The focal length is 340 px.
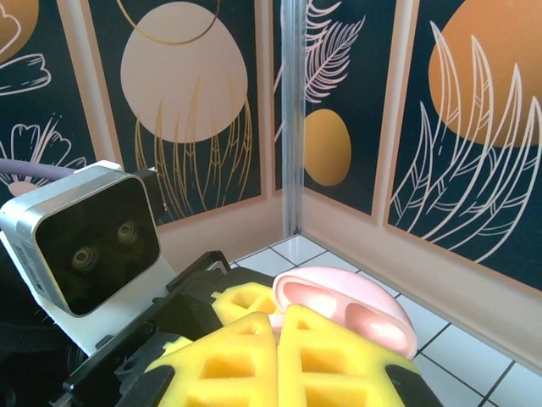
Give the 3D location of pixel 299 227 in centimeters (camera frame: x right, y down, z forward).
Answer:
(7.9, 5.7, 92.8)

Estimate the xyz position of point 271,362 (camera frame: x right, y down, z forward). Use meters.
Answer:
(0.000, 0.030, 0.064)

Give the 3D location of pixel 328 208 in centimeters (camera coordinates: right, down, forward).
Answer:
(14.1, 0.3, 82.2)

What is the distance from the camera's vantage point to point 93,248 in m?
0.112

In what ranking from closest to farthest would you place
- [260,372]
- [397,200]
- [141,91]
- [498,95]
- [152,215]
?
[260,372], [152,215], [498,95], [141,91], [397,200]

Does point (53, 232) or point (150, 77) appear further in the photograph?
point (150, 77)

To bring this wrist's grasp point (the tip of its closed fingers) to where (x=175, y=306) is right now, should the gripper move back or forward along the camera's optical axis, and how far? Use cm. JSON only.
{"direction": "forward", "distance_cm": 5.0}

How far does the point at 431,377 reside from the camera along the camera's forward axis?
489mm

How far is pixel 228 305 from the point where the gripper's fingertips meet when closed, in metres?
0.046

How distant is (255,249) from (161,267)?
728 mm

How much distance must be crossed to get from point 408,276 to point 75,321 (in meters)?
0.659

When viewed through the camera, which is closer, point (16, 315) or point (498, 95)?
point (16, 315)

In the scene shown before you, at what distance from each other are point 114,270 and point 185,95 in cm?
59.3

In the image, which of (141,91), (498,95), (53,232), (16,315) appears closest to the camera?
(53,232)

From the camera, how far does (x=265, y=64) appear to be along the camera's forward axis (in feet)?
2.394

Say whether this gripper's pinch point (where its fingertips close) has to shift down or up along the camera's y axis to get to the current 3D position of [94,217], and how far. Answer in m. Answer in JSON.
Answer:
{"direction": "up", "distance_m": 0.031}

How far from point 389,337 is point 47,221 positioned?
0.106 metres

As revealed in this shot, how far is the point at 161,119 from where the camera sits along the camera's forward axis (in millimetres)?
639

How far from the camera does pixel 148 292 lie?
0.154 meters

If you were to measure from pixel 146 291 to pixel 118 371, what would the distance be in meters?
0.041

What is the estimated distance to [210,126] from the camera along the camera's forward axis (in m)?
0.705

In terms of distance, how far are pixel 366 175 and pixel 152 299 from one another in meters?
0.612

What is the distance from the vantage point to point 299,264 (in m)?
0.752

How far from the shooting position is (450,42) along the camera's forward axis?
0.498m

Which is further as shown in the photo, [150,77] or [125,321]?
[150,77]

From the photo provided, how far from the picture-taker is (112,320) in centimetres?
14.0

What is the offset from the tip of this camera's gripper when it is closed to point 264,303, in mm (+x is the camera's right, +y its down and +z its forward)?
(-5, 4, 41)
